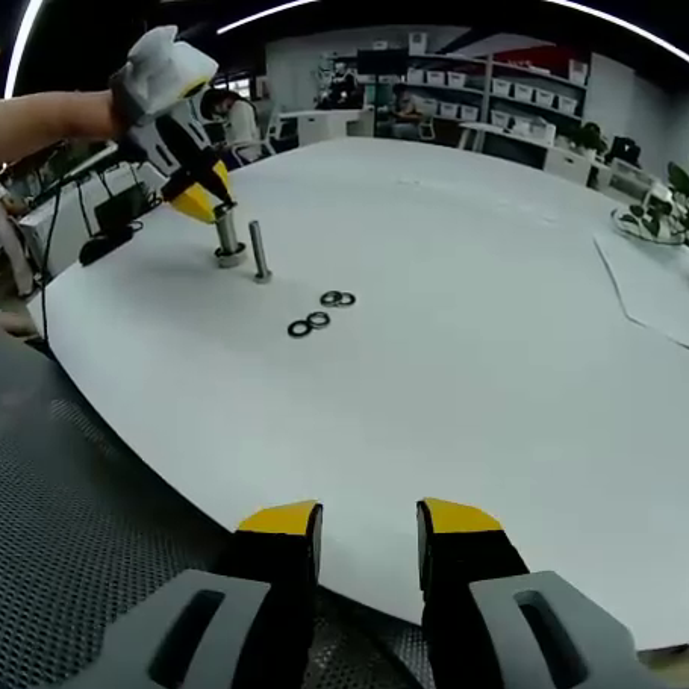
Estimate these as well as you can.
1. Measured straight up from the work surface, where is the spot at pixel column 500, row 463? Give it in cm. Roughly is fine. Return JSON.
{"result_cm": 0}
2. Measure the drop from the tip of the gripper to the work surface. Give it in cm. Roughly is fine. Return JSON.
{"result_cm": 3}
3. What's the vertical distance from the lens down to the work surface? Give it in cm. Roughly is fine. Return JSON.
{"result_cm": 16}
